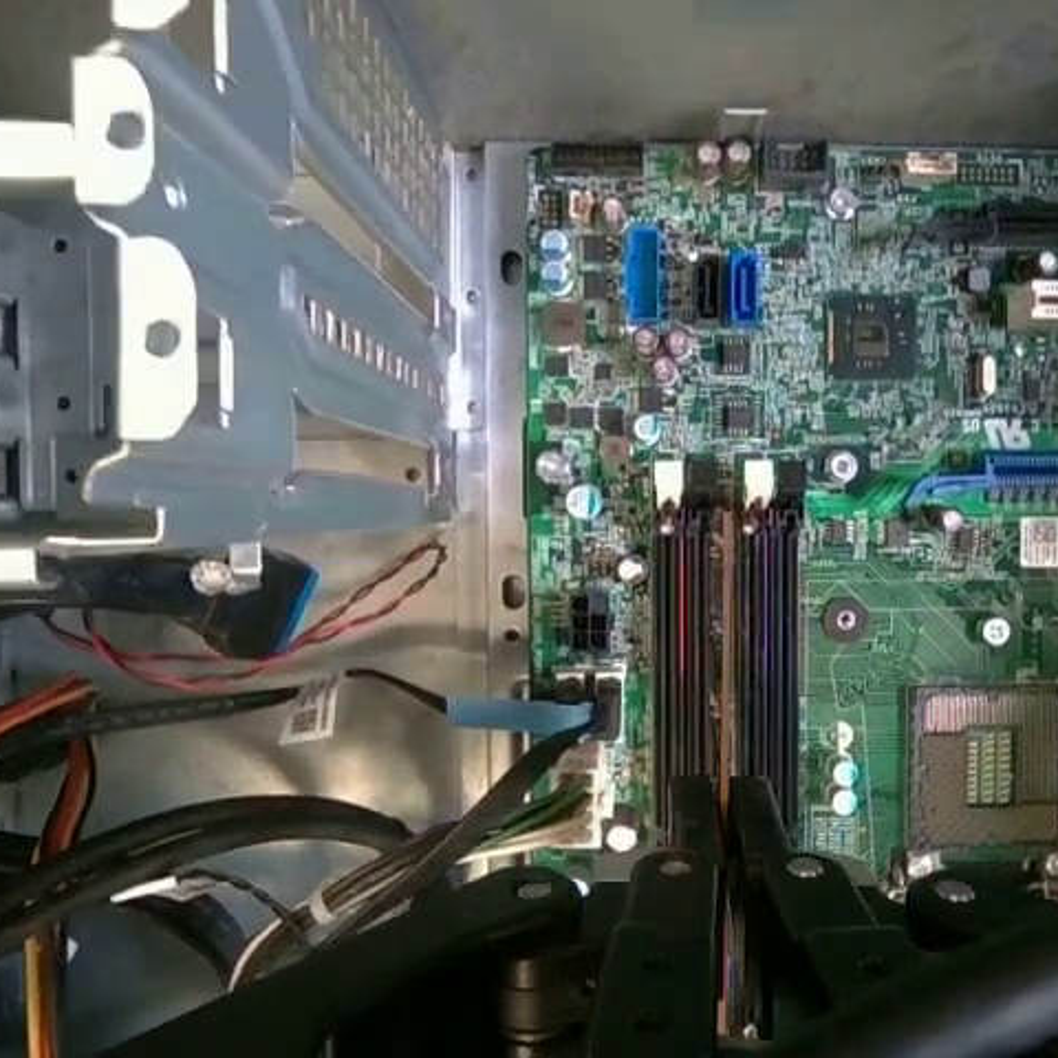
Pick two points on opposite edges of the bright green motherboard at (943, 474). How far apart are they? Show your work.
Physical span ≈ 18.1 cm
Edges: (943, 153), (943, 858)
Span in the image = 858 − 153 = 705 px
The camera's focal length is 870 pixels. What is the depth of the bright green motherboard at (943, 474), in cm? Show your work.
Depth = focal length × physical span ÷ span in the image = 870 × 18.1 ÷ 705 = 22.3 cm
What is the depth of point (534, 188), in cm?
21.6
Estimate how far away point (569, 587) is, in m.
0.221
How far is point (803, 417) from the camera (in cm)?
22.1
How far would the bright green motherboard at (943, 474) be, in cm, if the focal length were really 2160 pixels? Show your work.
Depth = focal length × physical span ÷ span in the image = 2160 × 18.1 ÷ 705 = 55.5 cm
